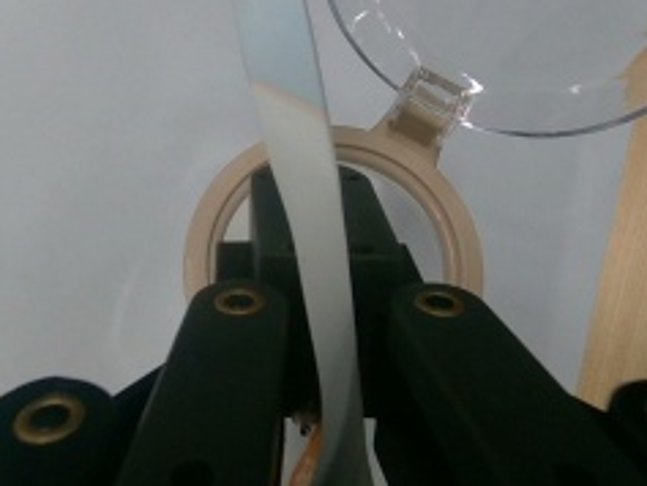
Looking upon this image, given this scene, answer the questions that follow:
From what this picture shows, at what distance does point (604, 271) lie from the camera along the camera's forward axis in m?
0.28

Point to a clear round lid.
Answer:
(536, 12)

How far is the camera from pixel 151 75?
264mm

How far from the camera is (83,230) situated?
9.66 inches

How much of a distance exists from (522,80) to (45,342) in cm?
20.1

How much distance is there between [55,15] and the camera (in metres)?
0.27

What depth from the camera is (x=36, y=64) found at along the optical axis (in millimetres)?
260

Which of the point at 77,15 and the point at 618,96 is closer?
the point at 618,96

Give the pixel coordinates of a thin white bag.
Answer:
(288,129)

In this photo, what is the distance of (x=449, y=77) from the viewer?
0.495ft

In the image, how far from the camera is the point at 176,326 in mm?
241

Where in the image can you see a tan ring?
(214, 219)

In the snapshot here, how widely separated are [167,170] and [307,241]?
0.18 metres

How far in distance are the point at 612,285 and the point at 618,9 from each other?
0.18m

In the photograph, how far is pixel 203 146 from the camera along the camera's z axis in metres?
0.26

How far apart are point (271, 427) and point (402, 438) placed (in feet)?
0.08

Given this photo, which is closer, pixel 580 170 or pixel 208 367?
pixel 208 367

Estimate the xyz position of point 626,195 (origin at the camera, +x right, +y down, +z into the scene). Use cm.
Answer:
(14.1, -2.3, 29.2)

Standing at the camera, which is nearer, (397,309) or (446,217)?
(397,309)

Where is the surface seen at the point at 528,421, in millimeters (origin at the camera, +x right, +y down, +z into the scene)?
(20, 18, 61)
